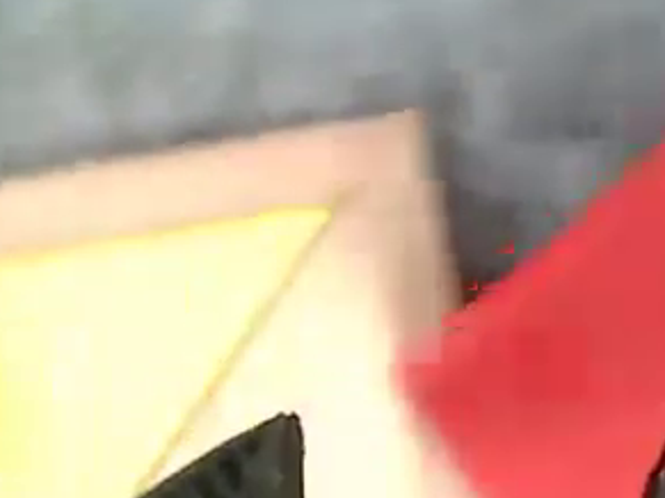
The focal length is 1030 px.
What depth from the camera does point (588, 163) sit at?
14.5 cm

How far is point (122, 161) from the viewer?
0.152 meters

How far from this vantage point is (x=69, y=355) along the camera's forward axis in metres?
0.157

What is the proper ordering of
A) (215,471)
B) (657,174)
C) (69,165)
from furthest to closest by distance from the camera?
(69,165) → (657,174) → (215,471)

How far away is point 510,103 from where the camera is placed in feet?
0.474

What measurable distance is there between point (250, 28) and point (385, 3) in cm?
1.9

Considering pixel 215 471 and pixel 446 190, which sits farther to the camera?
pixel 446 190

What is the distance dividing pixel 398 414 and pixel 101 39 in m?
0.070

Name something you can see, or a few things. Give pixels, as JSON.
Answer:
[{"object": "red triangle", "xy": [620, 336]}]

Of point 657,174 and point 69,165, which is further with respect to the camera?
point 69,165

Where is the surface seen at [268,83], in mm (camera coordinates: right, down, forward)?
(-9, -23, 147)

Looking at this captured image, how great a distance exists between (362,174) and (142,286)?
0.037m

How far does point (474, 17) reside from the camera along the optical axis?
0.467 ft

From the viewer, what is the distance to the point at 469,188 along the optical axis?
0.485ft

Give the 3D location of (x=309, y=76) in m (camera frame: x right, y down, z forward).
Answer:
(-0.003, -0.024, 0.147)

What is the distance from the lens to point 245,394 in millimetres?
159

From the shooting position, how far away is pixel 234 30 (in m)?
0.146

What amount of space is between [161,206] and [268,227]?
0.015 metres
